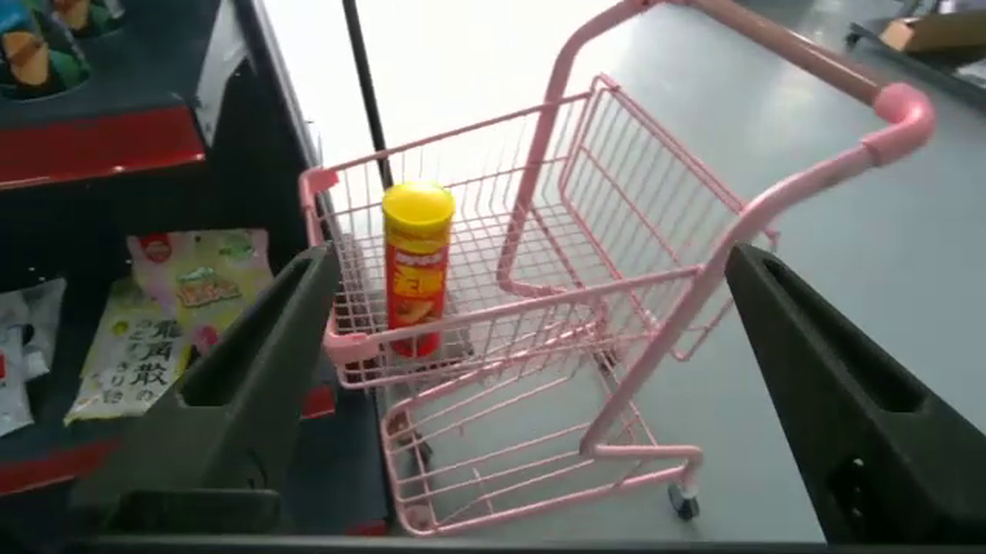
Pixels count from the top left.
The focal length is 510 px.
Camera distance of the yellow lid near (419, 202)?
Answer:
The camera is 49.5 centimetres from the yellow lid near (419, 202).
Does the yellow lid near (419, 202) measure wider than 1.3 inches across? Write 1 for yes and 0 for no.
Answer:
1
